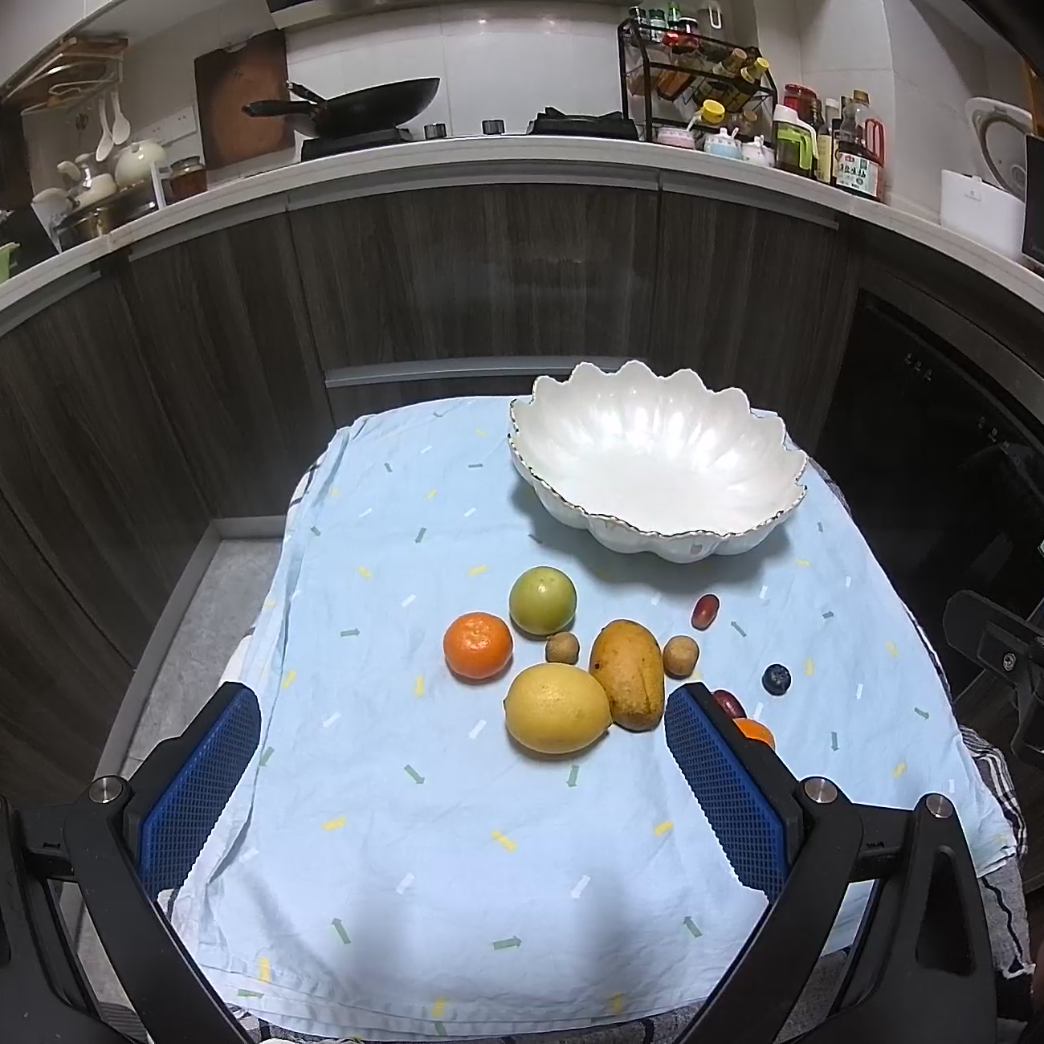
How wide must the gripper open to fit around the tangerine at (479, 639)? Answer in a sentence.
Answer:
The tangerine at (479, 639) is roughly 4.5 cm across.
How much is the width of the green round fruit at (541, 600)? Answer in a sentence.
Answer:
Side to side, the width of the green round fruit at (541, 600) is about 4.6 cm.
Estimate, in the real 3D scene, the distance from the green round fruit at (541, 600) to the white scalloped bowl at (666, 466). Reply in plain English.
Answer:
Straight-line distance, the green round fruit at (541, 600) to the white scalloped bowl at (666, 466): 25.1 cm.
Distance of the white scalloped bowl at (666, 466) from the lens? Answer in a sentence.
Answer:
As far as I can tell, the white scalloped bowl at (666, 466) is 47.7 cm from the camera.
